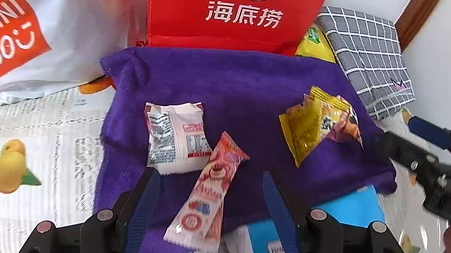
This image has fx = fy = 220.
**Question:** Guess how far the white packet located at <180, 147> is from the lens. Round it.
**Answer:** Roughly 0.20 m from the viewpoint.

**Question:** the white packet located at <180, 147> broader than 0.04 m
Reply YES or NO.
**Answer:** YES

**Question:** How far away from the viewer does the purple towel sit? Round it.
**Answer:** I'd say 0.28 m.

